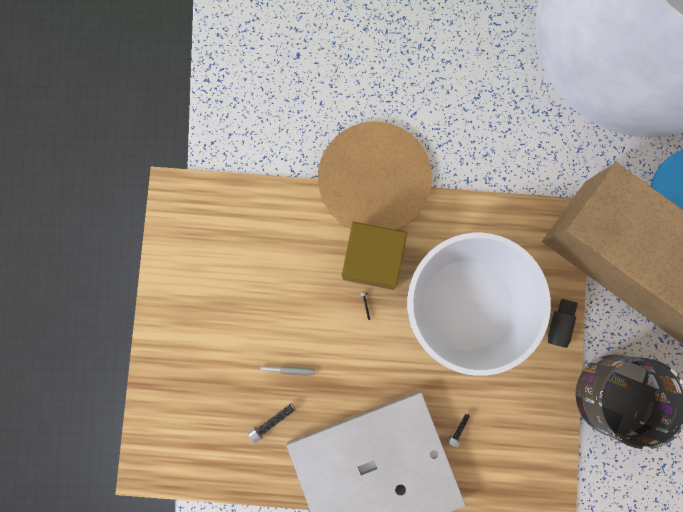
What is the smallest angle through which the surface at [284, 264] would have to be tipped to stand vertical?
~90°
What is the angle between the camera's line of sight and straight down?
~7°
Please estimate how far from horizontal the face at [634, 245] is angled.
~0°
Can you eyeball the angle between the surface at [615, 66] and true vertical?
~2°
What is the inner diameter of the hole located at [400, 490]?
~0.9 cm
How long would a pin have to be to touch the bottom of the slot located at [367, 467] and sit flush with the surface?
~0.8 cm
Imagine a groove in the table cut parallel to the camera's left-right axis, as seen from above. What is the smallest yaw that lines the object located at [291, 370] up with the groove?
~4°
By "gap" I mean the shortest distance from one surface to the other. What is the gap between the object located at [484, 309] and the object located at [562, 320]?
~2.7 cm
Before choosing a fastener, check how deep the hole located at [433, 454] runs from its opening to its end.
~0.5 cm
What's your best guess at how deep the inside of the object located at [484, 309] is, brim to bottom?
~5.1 cm
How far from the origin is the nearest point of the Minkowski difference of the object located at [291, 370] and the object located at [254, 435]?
~2.4 cm
